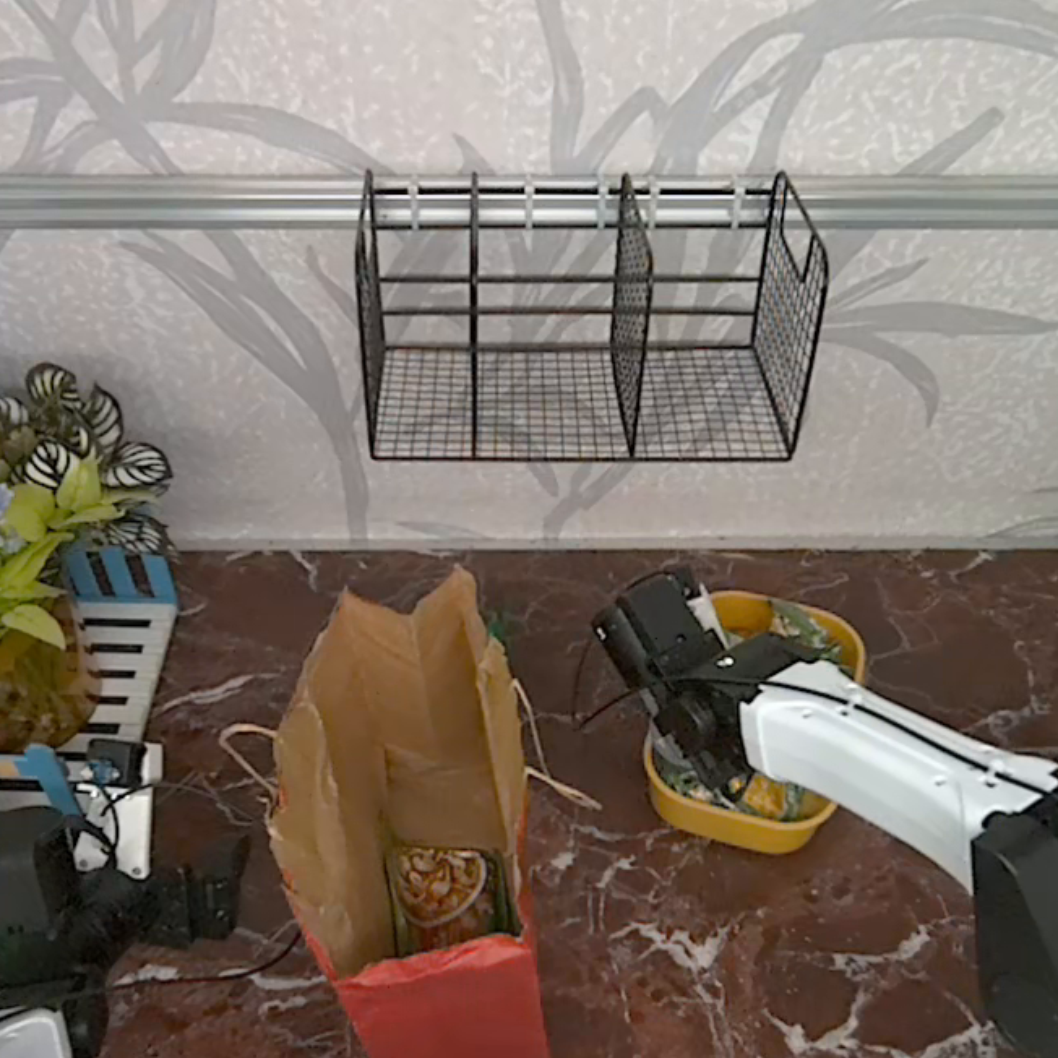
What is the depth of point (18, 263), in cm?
102.6
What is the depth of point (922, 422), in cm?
117.3
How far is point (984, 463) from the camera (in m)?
1.22
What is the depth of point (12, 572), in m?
0.89
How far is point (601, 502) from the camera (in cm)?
124.2
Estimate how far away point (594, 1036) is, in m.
0.91
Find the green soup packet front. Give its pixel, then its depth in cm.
(445, 894), 95.9 cm
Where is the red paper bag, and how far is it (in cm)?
(408, 789), 102.1 cm
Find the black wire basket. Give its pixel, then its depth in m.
(497, 320), 1.081 m
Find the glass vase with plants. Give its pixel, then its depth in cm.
(43, 461), 90.0 cm
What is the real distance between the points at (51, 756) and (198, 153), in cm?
49.0
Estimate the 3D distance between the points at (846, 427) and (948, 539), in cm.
20.5
